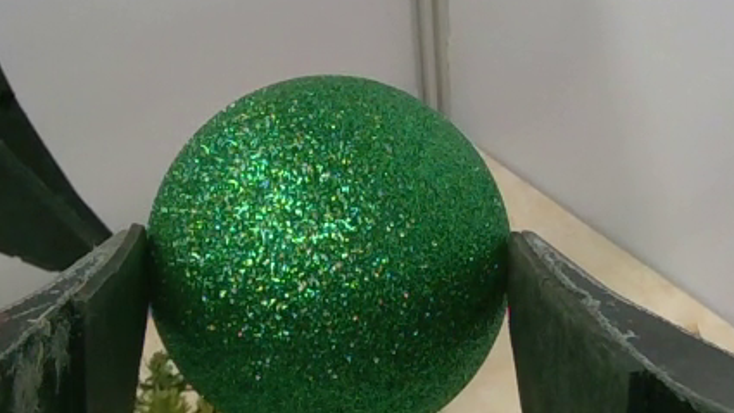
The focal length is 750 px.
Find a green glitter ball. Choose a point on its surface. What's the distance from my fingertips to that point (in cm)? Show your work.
Where the fingertips would meet: pixel (332, 248), depth ~ 14.9 cm
Green glitter ball: pixel (329, 225), depth ~ 12.7 cm
Ahead = object depth - fingertip depth = 12.7 - 14.9 = -2.2 cm
Right of the fingertips ~ 0.0 cm
Down from the fingertips ~ -0.7 cm
Distance = sqrt(ahead**2 + right**2 + down**2) = sqrt((-2.2)**2 + 0.0**2 + (-0.7)**2) = 2.3 cm
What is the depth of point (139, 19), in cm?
70.8
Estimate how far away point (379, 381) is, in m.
0.128
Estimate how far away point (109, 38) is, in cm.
69.9
